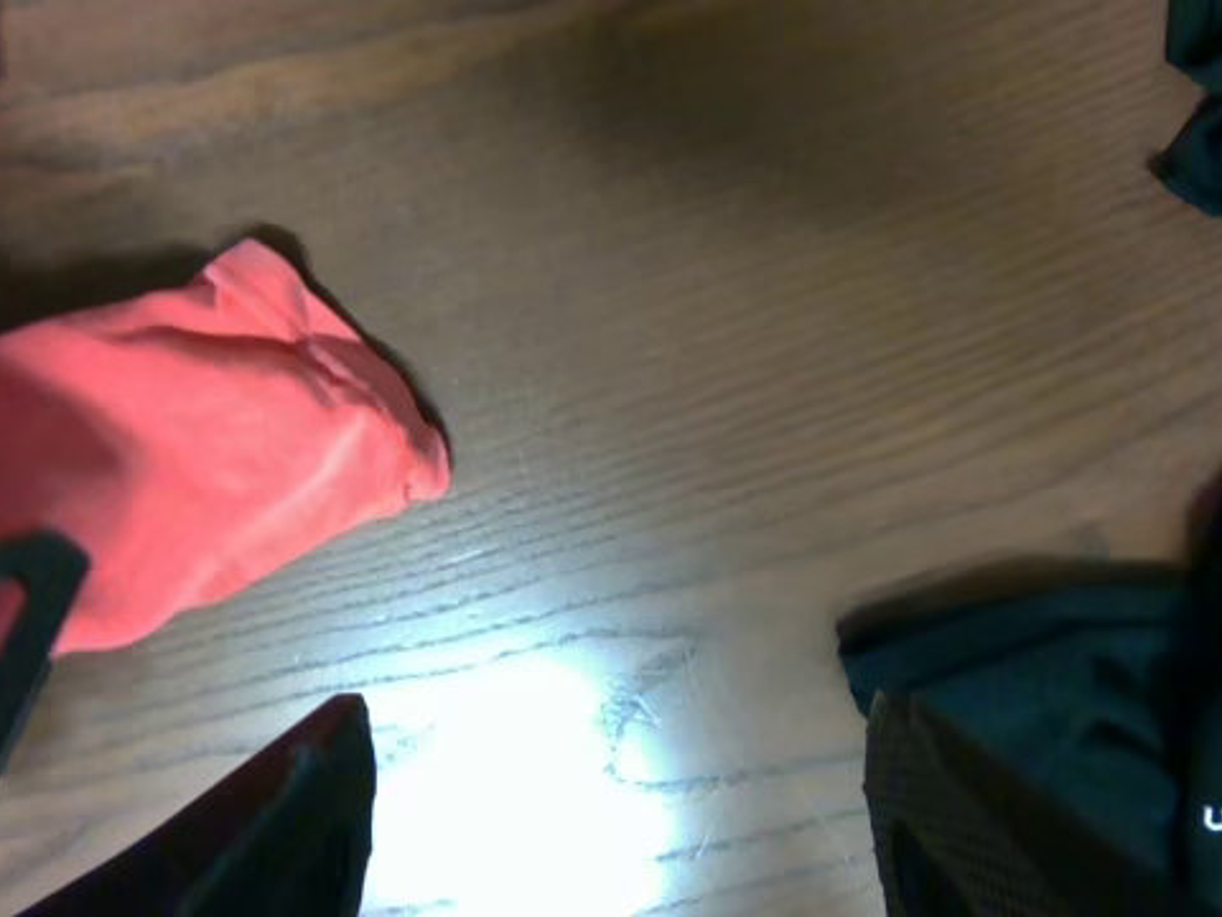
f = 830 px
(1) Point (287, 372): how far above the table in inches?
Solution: 0.6 inches
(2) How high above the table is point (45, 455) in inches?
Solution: 0.6 inches
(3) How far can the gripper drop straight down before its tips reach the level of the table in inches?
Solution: 6.2 inches
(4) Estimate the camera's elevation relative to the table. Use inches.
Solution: 9.7 inches
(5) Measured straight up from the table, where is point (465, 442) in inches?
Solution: 0.0 inches
